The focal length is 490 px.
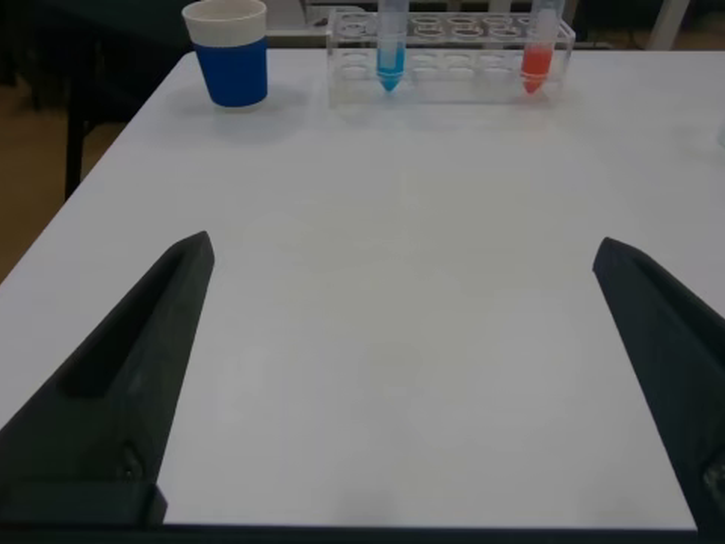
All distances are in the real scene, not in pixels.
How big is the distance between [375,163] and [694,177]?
27.0cm

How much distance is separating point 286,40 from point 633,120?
180.7 cm

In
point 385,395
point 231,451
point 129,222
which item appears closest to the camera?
point 231,451

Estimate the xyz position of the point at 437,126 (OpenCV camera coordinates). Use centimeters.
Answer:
(7.3, -14.2, 47.5)

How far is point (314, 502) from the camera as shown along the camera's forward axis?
21.8 cm

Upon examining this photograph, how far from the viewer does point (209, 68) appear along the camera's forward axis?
0.46m

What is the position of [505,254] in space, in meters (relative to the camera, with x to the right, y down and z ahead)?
(0.099, -0.012, 0.338)

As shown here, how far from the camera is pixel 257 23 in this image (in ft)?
1.46

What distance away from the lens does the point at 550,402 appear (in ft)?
0.84

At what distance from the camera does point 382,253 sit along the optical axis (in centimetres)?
34.0

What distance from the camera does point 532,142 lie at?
45.3cm

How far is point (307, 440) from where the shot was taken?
24.0cm

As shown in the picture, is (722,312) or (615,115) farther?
(615,115)

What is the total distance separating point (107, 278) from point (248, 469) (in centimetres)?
17.2

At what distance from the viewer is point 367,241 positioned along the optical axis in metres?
0.35

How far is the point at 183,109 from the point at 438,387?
0.40 metres

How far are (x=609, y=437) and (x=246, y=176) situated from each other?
0.32 meters

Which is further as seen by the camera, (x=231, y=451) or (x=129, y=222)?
(x=129, y=222)

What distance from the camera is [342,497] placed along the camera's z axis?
220 mm

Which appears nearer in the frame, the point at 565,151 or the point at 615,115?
the point at 565,151

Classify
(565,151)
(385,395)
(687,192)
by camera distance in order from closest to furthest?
(385,395)
(687,192)
(565,151)

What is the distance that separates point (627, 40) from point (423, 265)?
315.4 centimetres

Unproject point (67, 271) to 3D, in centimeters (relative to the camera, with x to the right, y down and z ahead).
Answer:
(-19.9, 0.0, 32.7)
